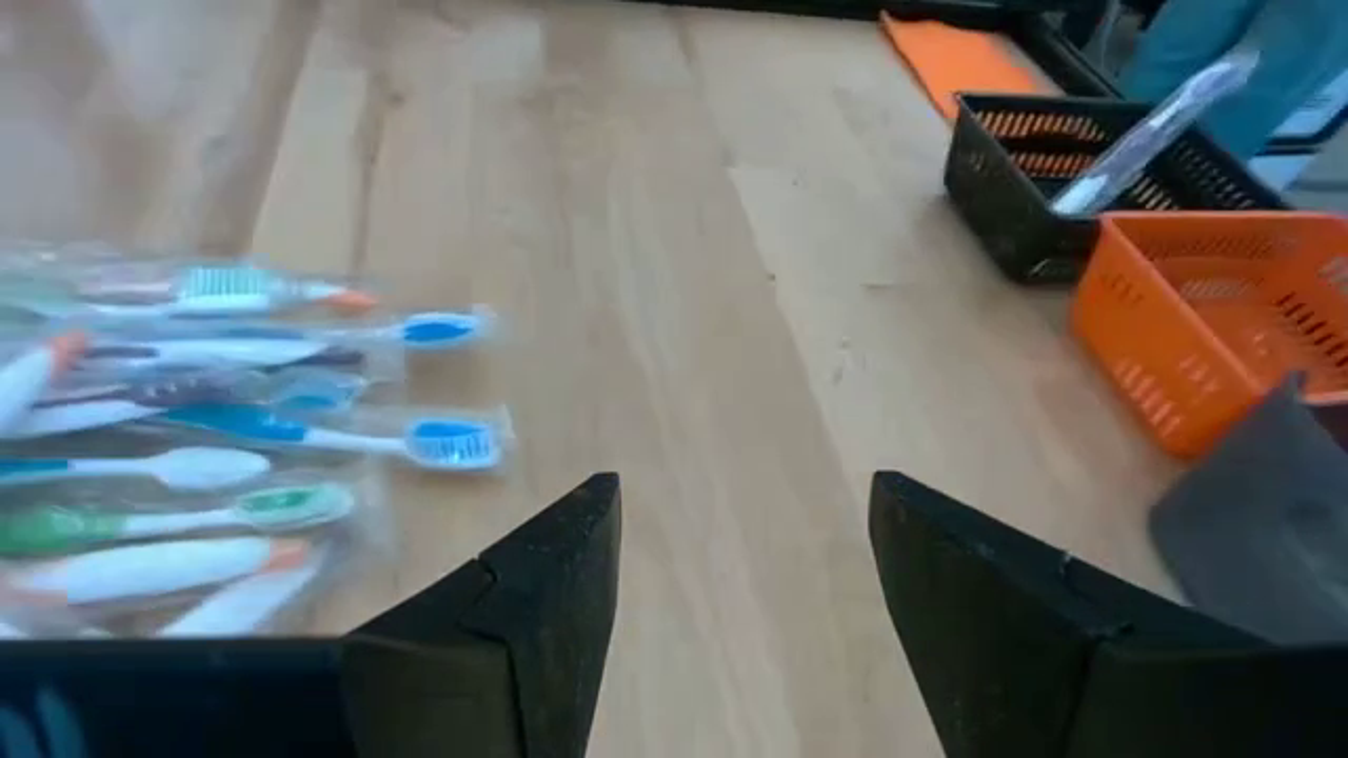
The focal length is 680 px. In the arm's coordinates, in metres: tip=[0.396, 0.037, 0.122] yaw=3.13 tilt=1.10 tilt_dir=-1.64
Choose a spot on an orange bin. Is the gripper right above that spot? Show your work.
Orange bin: pixel (1195, 264)
Going straight down, the gripper lands at: (667, 722)
Gap right in the picture: about 0.267 m
Gap up in the picture: about 0.219 m
Picture right, in the arm's axes = (cos(yaw), sin(yaw)) = (cos(3.13), sin(3.13)) = (-1.000, 0.012)
Picture up, in the arm's axes = (-sin(yaw), cos(yaw)) = (-0.012, -1.000)
Move = gap right * picture right + gap up * picture up = 0.267 * (-1.000, 0.012) + 0.219 * (-0.012, -1.000) = (-0.270, -0.216) m
Goal = tip + move = (0.396, 0.037) + (-0.270, -0.216) = (0.126, -0.179) m
Length of the move = sqrt((-0.270)^2 + (-0.216)^2) = 0.346 m
Lined up (within 0.02 m)? 0.346 >= 0.02, so no
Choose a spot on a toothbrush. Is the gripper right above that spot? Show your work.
Toothbrush: pixel (190, 470)
Going straight down, the gripper lands at: (667, 722)
Gap right in the picture: about -0.153 m
Gap up in the picture: about 0.060 m
Picture right, in the arm's axes = (cos(yaw), sin(yaw)) = (cos(3.13), sin(3.13)) = (-1.000, 0.012)
Picture up, in the arm's axes = (-sin(yaw), cos(yaw)) = (-0.012, -1.000)
Move = gap right * picture right + gap up * picture up = -0.153 * (-1.000, 0.012) + 0.060 * (-0.012, -1.000) = (0.152, -0.062) m
Goal = tip + move = (0.396, 0.037) + (0.152, -0.062) = (0.548, -0.025) m
Length of the move = sqrt(0.152^2 + (-0.062)^2) = 0.164 m
Lined up (within 0.02 m)? 0.164 >= 0.02, so no
